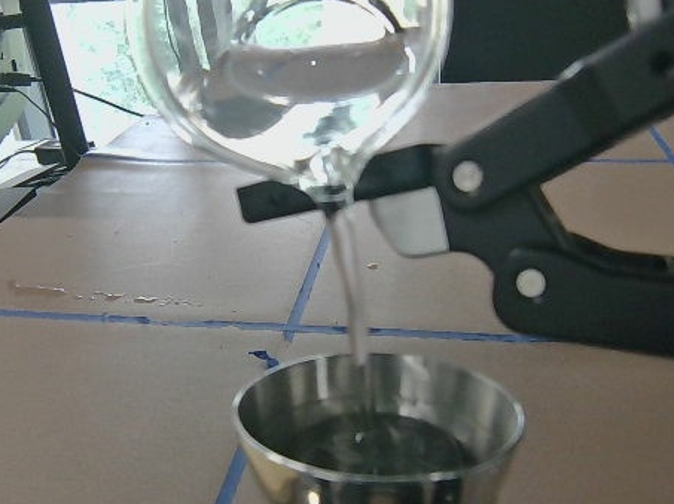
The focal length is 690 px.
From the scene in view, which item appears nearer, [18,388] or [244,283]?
[18,388]

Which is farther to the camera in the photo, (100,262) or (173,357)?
(100,262)

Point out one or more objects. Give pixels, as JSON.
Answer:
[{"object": "metal cup", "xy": [374, 494]}, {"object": "beaker", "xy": [286, 46]}]

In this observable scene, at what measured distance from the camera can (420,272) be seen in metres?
0.659

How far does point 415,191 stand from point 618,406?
36.3cm

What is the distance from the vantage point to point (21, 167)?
126.9cm

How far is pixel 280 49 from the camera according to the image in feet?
0.627

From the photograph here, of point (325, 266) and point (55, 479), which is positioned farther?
point (325, 266)

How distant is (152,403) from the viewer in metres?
0.506

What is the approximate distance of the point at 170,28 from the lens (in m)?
0.183

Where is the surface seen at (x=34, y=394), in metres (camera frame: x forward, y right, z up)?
(0.522, -0.232, -0.110)

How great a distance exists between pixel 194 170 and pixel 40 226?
223 millimetres

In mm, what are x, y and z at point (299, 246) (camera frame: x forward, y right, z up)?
(721, -39, 6)

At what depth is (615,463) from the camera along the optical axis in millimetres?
431

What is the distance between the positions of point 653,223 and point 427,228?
2.017 ft

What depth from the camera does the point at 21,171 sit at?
4.084 feet

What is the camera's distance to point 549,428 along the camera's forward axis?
1.513 feet

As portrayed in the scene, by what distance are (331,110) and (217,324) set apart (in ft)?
1.422
